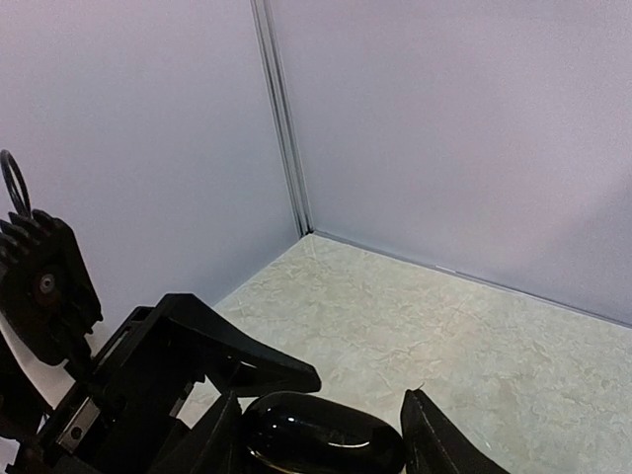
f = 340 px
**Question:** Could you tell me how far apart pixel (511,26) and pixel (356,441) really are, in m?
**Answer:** 0.534 m

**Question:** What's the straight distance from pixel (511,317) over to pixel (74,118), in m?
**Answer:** 0.803 m

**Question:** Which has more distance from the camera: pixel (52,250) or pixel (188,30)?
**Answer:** pixel (188,30)

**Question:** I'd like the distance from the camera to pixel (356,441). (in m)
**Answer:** 0.079 m

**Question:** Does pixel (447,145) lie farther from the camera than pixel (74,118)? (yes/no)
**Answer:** yes

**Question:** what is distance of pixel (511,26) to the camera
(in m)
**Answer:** 0.367 m

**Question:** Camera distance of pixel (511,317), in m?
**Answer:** 0.514 m

